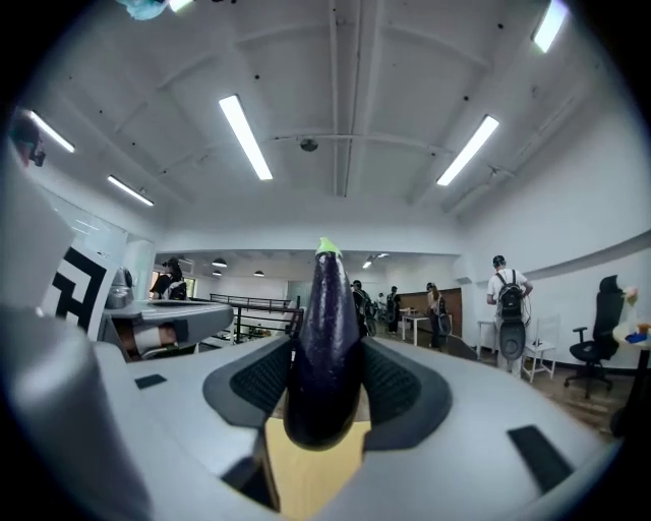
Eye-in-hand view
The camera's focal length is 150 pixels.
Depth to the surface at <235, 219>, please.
about 324.3 cm
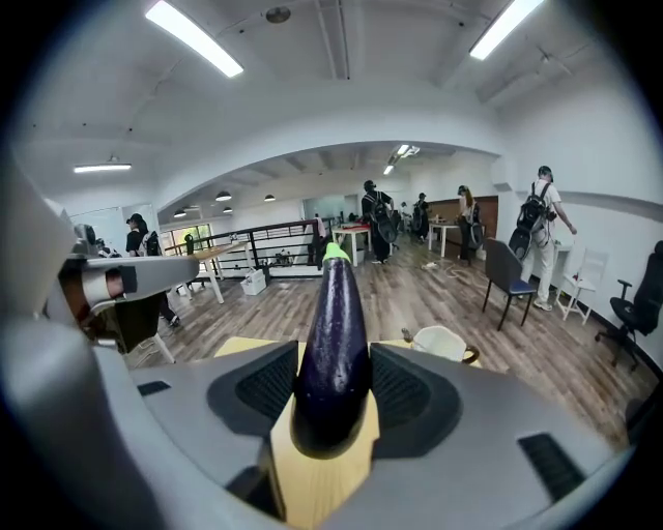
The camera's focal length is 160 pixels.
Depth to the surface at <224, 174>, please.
about 241.8 cm
